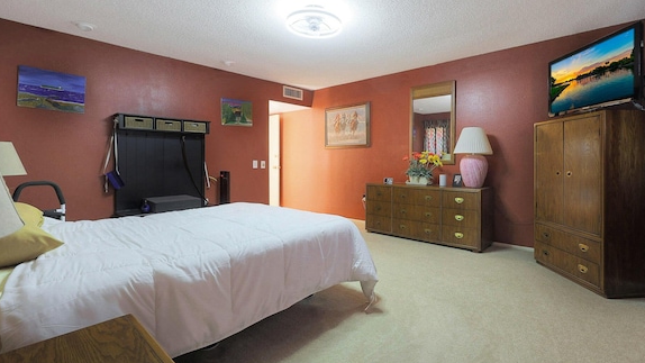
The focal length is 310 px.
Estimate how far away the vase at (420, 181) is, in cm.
423.0
